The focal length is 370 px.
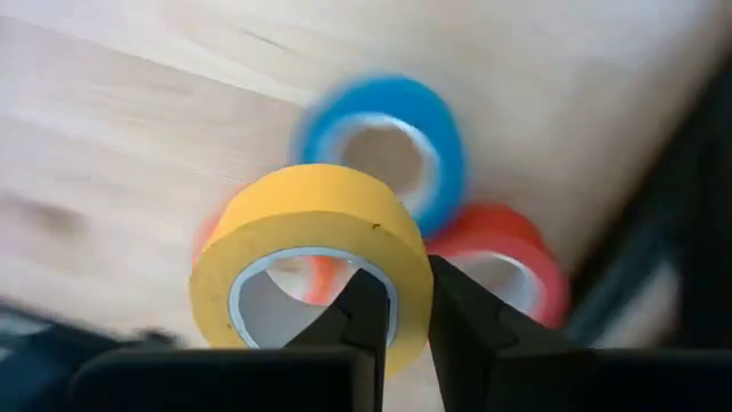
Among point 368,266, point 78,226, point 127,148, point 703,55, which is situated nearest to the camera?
point 368,266

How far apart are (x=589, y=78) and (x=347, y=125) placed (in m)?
0.086

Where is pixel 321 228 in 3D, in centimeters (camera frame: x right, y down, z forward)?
(-0.9, 0.4, 7.8)

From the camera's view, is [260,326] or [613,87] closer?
[260,326]

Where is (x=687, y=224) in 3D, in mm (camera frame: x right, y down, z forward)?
(112, 5, 128)

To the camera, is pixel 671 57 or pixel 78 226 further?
pixel 78 226

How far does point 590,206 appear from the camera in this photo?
15.0 centimetres

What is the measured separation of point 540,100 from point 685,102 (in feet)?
0.156

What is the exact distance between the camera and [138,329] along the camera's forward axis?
23.7 cm

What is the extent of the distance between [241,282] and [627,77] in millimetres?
139

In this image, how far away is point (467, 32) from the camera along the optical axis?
0.128 meters

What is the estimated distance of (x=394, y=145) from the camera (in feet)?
0.498

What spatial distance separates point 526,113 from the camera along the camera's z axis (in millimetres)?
137

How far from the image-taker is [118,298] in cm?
22.6

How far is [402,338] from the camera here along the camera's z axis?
9.2 centimetres

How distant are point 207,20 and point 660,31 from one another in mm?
157

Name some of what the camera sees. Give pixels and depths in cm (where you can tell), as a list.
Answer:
- yellow tape (311, 262)
- blue roll (383, 149): 15.3 cm
- red roll (502, 266)

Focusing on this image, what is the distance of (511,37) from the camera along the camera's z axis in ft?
0.414
